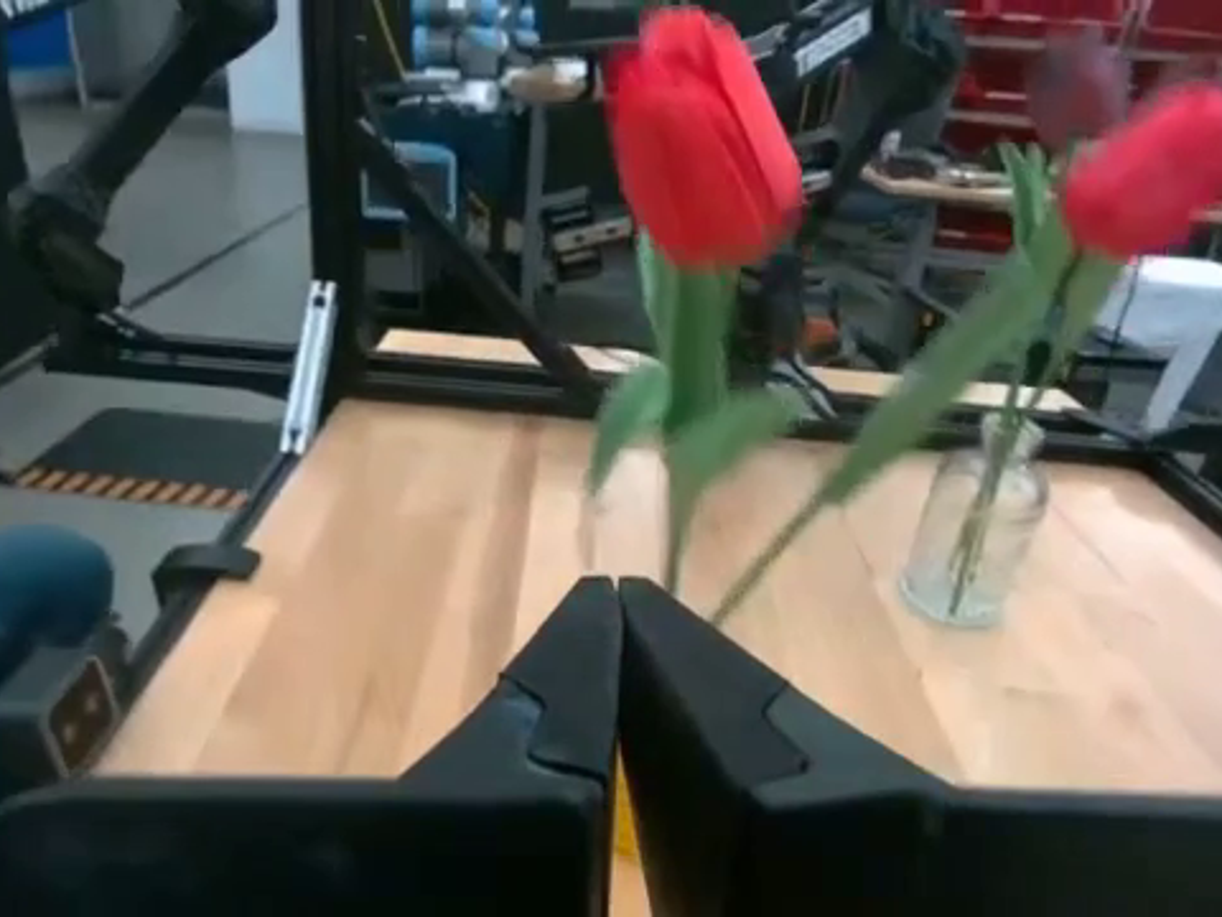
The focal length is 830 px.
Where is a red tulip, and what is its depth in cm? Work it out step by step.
Pixel: (1179, 156)
Edges: (1121, 128), (1195, 219)
Span in the image = √((1195 − 1121)² + (219 − 128)²) = 117 px
Physical span ≈ 3.2 cm
Depth = focal length × physical span / span in the image = 830 × 3.2 / 117 = 22.7 cm
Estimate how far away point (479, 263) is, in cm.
69.4
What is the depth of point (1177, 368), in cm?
259.2
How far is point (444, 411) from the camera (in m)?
0.740
